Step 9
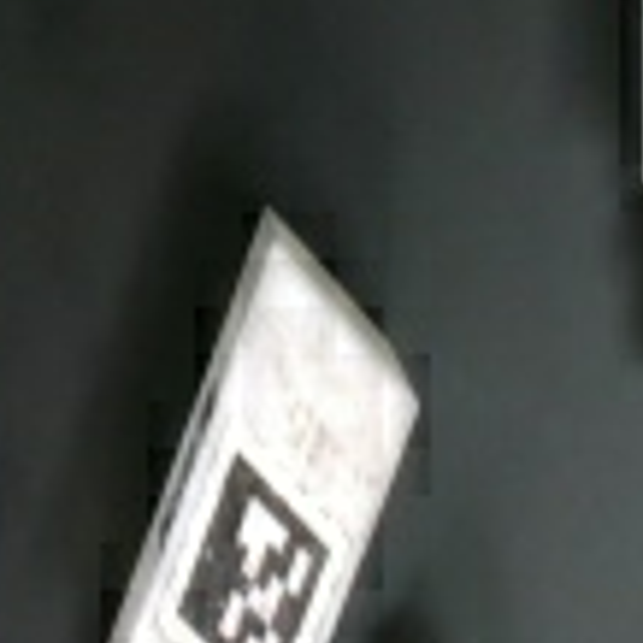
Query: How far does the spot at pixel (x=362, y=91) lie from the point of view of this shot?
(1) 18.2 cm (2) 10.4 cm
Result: (1) 18.2 cm
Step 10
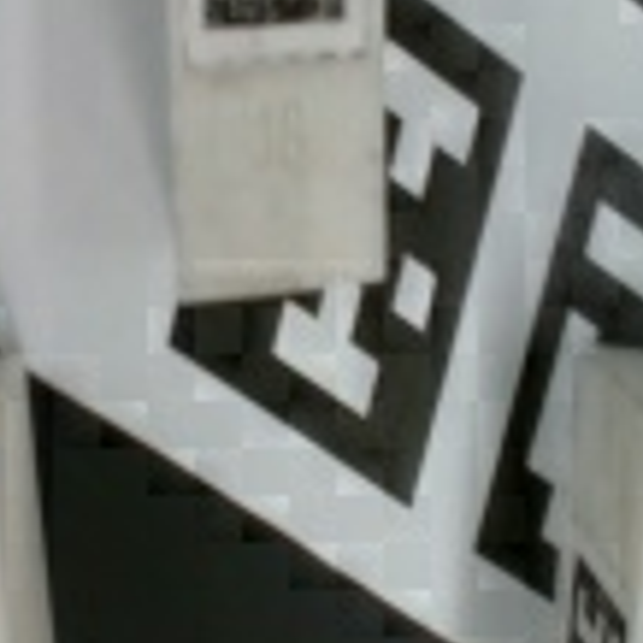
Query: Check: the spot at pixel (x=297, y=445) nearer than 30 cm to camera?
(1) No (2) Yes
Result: (2) Yes
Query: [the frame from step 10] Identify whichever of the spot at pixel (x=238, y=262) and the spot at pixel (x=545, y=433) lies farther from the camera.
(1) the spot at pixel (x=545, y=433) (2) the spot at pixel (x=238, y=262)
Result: (1) the spot at pixel (x=545, y=433)
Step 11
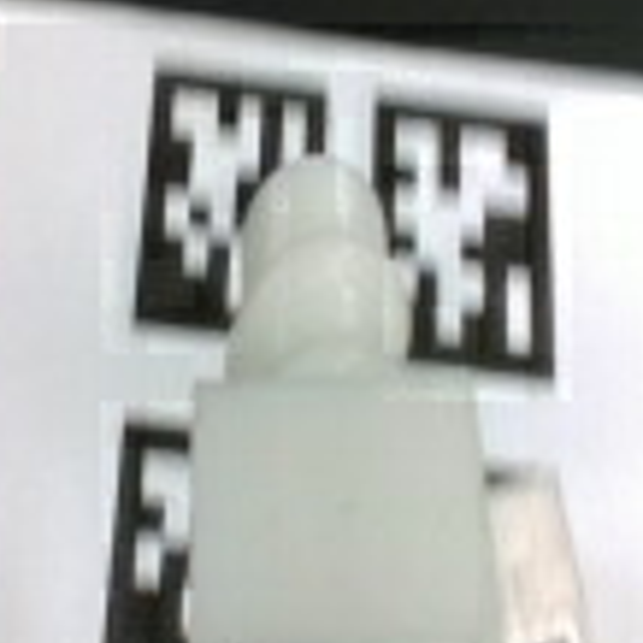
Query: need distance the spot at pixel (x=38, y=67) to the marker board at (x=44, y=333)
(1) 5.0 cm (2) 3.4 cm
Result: (1) 5.0 cm
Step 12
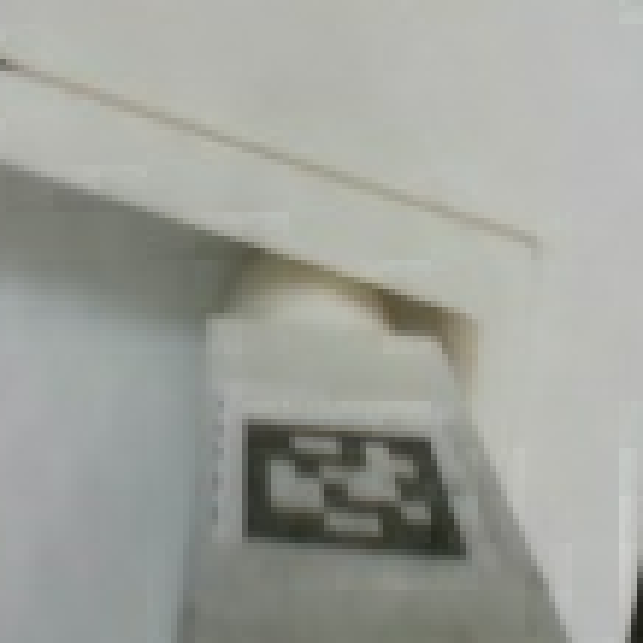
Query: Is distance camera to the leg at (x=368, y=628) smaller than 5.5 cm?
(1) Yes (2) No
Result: (2) No
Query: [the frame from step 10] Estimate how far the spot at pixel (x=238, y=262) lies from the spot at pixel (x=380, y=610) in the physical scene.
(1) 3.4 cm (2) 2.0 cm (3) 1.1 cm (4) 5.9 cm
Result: (4) 5.9 cm
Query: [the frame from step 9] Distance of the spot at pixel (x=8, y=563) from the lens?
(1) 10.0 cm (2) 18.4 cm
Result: (2) 18.4 cm
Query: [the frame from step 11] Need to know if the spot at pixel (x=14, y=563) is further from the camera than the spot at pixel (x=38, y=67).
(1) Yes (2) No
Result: (2) No
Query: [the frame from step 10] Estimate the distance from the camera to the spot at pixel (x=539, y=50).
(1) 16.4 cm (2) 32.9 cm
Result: (1) 16.4 cm
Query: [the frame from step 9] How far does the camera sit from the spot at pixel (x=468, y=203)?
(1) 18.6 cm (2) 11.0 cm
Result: (1) 18.6 cm
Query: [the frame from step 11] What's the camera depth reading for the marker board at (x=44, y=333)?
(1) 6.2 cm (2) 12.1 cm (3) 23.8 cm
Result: (3) 23.8 cm
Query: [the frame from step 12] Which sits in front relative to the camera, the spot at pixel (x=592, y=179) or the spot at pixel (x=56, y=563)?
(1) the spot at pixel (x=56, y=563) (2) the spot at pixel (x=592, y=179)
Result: (2) the spot at pixel (x=592, y=179)
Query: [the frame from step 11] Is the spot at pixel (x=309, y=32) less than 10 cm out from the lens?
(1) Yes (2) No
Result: (2) No
